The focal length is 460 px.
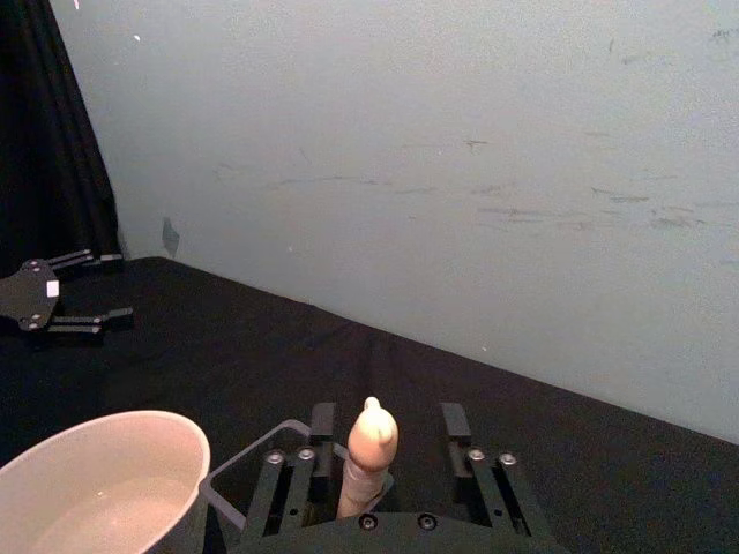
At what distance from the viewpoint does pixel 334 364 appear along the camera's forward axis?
48.0 centimetres

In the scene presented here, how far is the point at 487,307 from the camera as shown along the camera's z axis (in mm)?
452

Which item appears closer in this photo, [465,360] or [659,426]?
[659,426]

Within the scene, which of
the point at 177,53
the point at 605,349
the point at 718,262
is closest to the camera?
the point at 718,262

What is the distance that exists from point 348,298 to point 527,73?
1.079 feet

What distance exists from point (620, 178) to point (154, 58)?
2.163 feet

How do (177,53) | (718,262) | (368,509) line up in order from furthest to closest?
(177,53) > (718,262) > (368,509)

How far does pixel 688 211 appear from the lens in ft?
1.04

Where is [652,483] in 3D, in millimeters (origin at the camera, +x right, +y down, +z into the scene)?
(199, 143, 314)

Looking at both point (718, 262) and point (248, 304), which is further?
point (248, 304)

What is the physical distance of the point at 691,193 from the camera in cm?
31.4

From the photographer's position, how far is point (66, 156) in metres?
0.87

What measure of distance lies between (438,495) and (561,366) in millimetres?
179

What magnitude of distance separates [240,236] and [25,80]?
0.55 meters

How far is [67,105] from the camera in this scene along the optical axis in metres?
0.86

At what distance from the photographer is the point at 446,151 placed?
0.42m

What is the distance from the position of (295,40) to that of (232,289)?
36.7cm

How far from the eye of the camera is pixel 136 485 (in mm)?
308

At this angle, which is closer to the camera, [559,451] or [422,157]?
[559,451]

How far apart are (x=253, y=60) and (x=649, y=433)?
1.831 ft

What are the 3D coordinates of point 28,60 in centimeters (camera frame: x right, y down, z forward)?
(-61.4, -39.3, 81.7)

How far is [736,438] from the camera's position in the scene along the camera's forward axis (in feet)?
1.15

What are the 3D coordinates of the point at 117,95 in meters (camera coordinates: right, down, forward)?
(-0.433, -0.316, 0.782)
